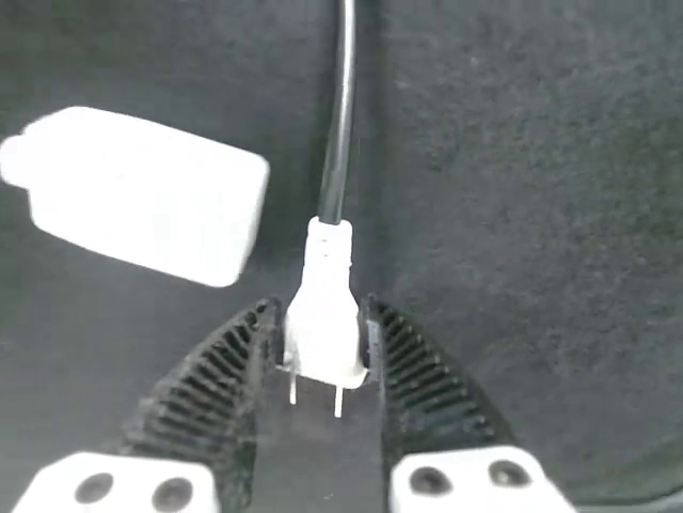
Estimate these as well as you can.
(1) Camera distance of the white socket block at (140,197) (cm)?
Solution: 10.8
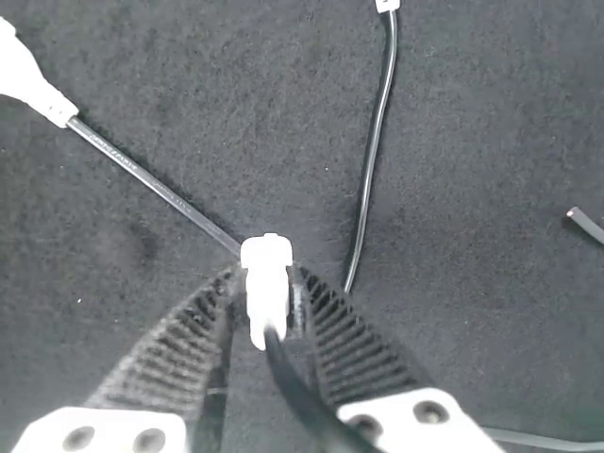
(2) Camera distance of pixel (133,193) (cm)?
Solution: 16.7
